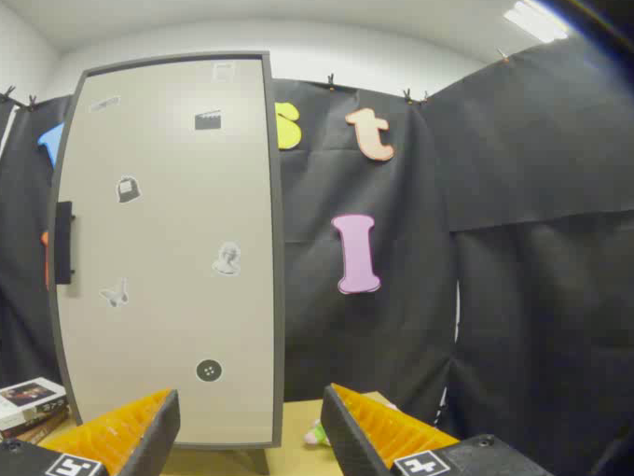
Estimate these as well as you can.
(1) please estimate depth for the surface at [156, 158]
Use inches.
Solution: around 15.1 in
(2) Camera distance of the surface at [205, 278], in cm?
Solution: around 37.8 cm
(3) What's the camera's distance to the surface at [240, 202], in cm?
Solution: around 40.6 cm
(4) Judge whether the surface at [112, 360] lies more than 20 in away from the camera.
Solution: no
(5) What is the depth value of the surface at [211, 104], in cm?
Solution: around 41.8 cm
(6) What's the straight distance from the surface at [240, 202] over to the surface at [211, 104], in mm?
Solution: around 199 mm
